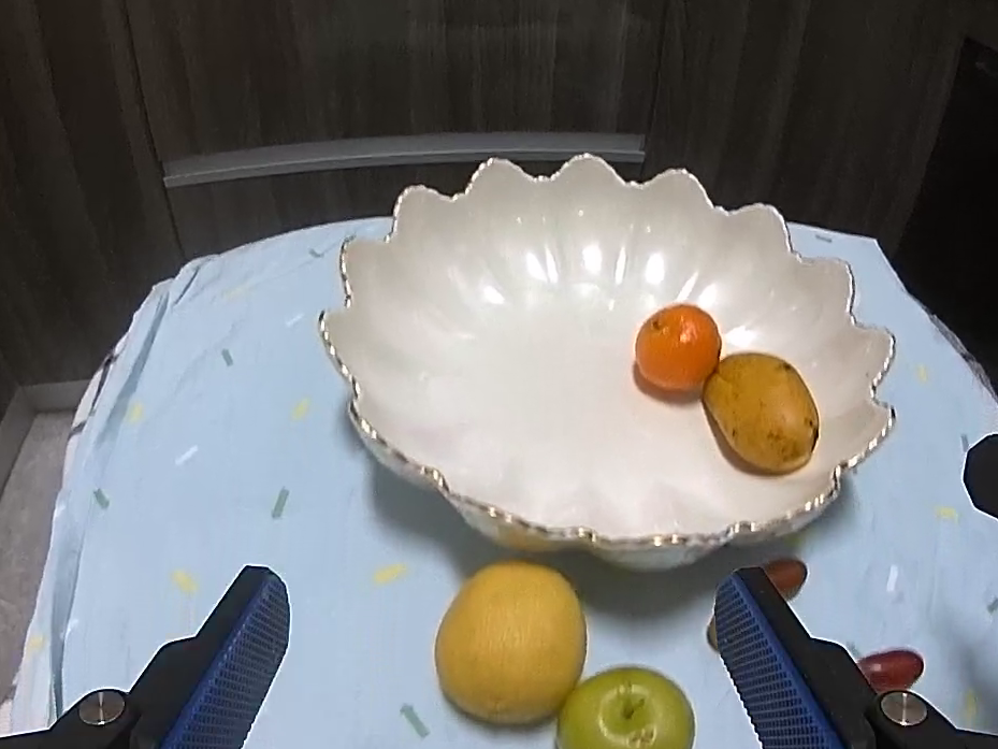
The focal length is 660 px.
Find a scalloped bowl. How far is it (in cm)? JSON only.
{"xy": [482, 332], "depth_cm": 37.8}
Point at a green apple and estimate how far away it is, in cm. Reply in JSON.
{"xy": [625, 724], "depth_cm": 19.5}
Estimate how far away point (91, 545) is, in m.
0.265
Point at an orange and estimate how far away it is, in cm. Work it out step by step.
Location: (679, 346)
Edges: (678, 304), (678, 391)
Size in the image = 391 - 304 = 87 px
Actual size ≈ 4.5 cm
Distance from the camera = focal length * actual size / size in the image = 660 * 4.5 / 87 = 34.1 cm
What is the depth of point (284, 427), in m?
0.328
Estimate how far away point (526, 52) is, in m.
0.642
